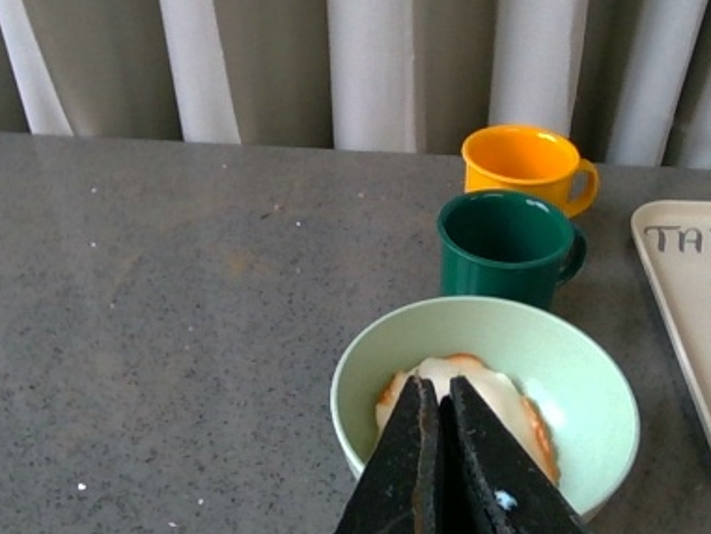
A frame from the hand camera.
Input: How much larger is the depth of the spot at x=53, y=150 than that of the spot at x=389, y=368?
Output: Roughly 0.267 m.
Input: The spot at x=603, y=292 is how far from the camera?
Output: Roughly 0.458 m.
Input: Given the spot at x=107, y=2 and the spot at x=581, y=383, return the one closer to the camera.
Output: The spot at x=581, y=383.
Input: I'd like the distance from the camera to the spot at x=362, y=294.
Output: Roughly 0.459 m.
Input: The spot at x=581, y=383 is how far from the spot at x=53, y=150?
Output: Roughly 0.478 m.
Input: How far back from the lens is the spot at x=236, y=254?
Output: Roughly 0.497 m.
